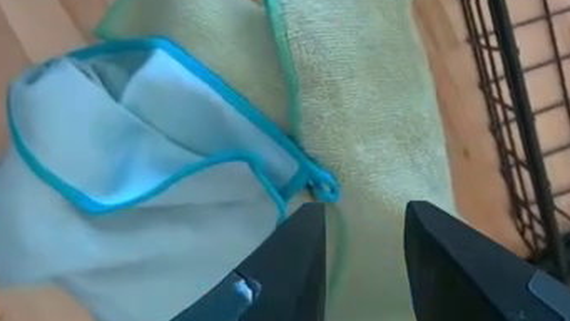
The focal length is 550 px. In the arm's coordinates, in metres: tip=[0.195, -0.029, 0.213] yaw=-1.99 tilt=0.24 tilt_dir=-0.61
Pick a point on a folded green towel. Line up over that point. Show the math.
Folded green towel: at (355, 92)
Where the gripper would land: (333, 137)
Offset right in the image ~ 0.011 m
Offset up in the image ~ 0.022 m
Image right, in the arm's axes = (cos(yaw), sin(yaw)) = (cos(-1.99), sin(-1.99)) = (-0.407, -0.913)
Image up, in the arm's axes = (-sin(yaw), cos(yaw)) = (0.913, -0.407)
Move = offset right * image right + offset up * image up = 0.011 * (-0.407, -0.913) + 0.022 * (0.913, -0.407) = (0.016, -0.019) m
New position = tip + move = (0.195, -0.029) + (0.016, -0.019) = (0.211, -0.048) m
Length of the move = sqrt(0.016**2 + (-0.019)**2) = 0.025 m
Lined up before the move (within 0.02 m)? 0.025 >= 0.02, so no
